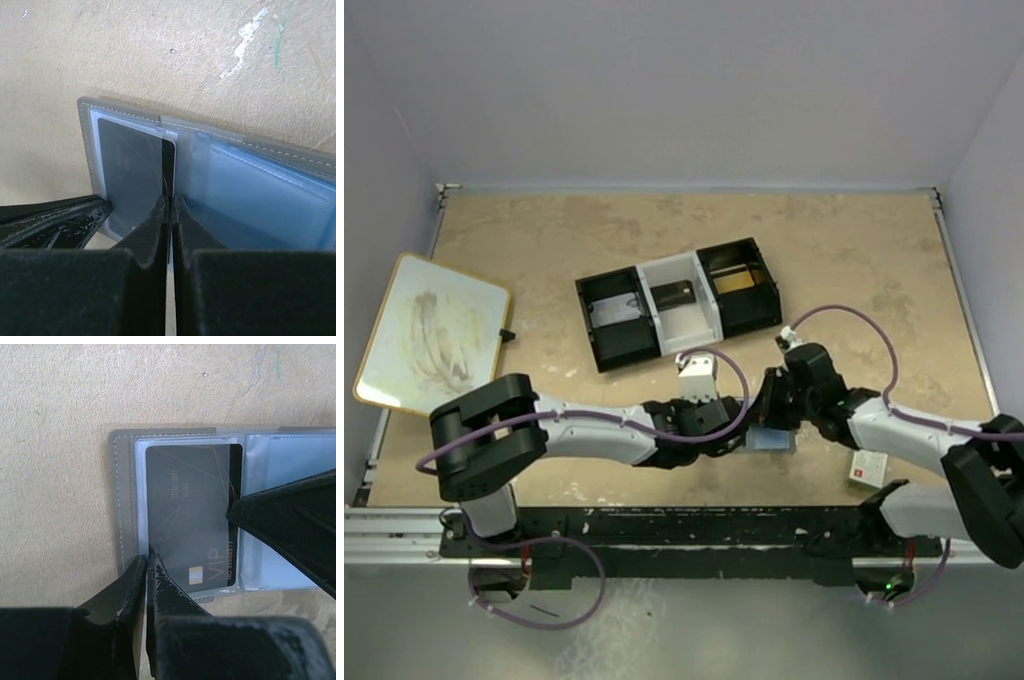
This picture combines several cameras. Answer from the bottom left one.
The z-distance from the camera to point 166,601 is 8.3 centimeters.
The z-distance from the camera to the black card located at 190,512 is 15.3 centimeters.
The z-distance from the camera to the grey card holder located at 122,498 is 14.5 centimeters.
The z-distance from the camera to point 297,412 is 17.2 centimeters.
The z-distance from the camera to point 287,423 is 17.1 centimeters.
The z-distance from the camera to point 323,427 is 18.0 centimeters.
